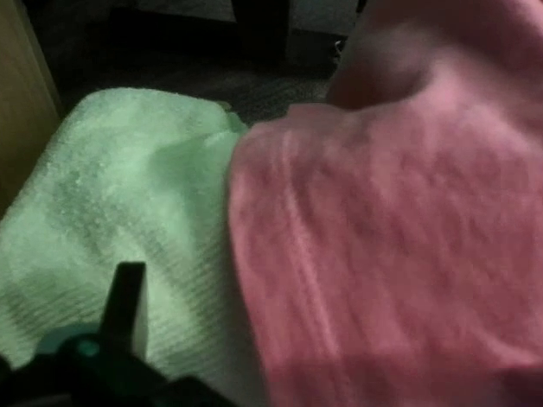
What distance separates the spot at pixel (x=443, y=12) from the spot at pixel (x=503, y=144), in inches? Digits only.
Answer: 2.2
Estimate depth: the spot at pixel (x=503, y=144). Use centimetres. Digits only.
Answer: 14.7
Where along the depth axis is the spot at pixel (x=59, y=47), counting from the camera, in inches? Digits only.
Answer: 49.7
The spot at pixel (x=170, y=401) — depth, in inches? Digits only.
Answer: 3.6
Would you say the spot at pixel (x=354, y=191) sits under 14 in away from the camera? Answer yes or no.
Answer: Yes.
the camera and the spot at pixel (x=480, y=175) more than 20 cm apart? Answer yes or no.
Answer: No.
